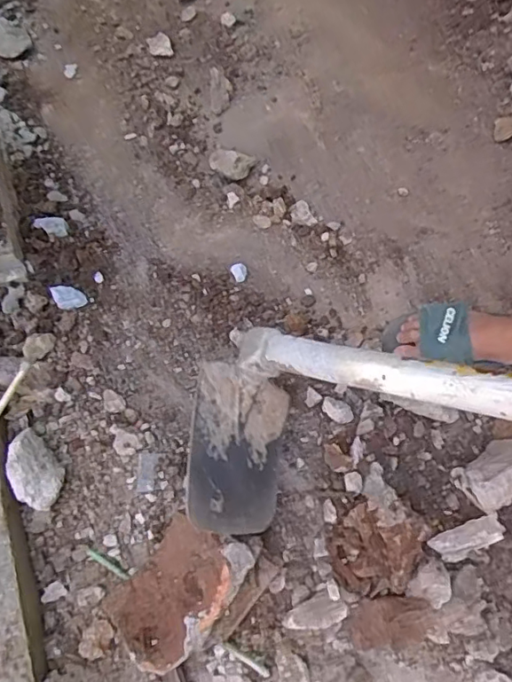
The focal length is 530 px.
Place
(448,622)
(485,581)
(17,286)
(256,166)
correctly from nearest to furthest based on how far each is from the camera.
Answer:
(448,622) < (485,581) < (17,286) < (256,166)

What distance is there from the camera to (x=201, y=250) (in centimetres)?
90.6

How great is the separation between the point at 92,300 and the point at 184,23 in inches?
23.68

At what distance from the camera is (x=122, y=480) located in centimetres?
77.9

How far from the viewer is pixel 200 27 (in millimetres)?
1056

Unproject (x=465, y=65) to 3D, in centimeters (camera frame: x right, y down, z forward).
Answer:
(40.8, -53.7, 105.3)

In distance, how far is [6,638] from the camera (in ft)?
2.11

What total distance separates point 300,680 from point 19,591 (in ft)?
1.23

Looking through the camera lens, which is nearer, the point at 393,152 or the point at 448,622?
the point at 448,622

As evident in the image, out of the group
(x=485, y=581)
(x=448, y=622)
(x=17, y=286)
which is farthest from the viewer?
(x=17, y=286)

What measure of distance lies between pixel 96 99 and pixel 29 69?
0.15 m

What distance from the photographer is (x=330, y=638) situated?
27.30 inches

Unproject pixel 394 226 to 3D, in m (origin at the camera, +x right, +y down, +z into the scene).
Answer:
(0.239, -0.198, 0.928)

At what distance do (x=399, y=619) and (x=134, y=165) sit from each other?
0.82 metres

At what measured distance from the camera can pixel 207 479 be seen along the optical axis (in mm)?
624

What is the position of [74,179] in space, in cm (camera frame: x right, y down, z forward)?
(-31.7, -28.2, 94.0)

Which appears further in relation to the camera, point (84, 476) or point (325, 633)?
point (84, 476)

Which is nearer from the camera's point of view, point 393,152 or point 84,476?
point 84,476

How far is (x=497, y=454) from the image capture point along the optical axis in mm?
747

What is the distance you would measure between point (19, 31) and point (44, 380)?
70.9cm

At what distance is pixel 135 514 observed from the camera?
2.496 ft

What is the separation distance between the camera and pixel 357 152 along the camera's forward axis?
3.232ft

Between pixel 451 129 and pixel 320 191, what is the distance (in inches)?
11.36
